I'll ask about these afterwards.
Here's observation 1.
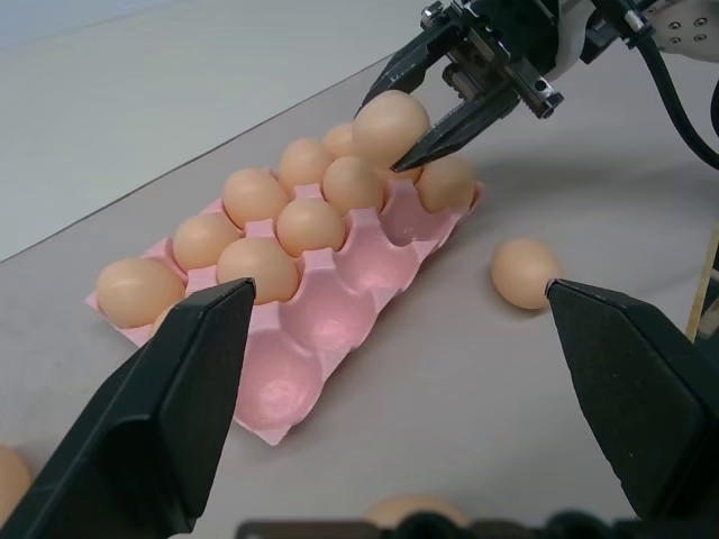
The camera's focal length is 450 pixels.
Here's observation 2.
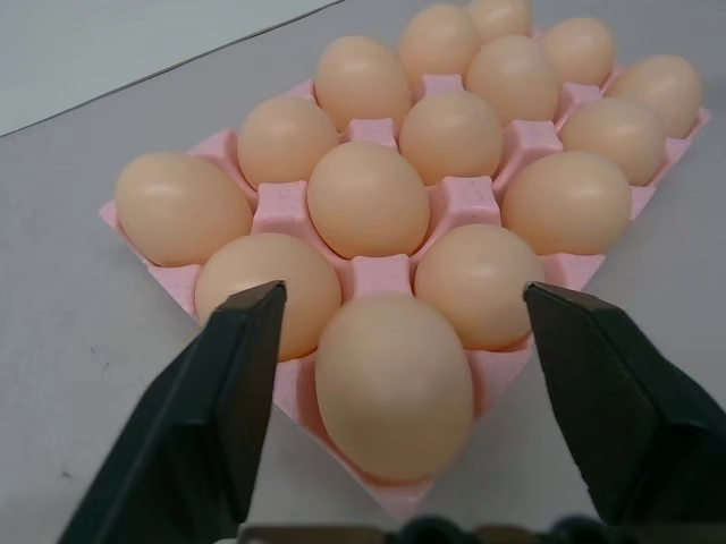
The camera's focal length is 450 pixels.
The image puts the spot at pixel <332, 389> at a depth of 10.1 centimetres.
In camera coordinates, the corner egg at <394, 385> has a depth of 9.6 centimetres.
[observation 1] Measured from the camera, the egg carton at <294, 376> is 21.4 centimetres away.
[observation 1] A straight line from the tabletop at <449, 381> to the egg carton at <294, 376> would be 8.0 centimetres long.
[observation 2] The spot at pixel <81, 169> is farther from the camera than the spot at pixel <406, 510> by 9.2 centimetres.
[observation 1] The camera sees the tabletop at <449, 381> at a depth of 23.1 centimetres.
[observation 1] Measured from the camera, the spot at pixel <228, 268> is 22.3 centimetres away.
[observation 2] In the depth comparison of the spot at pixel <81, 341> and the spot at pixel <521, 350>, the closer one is the spot at pixel <521, 350>.
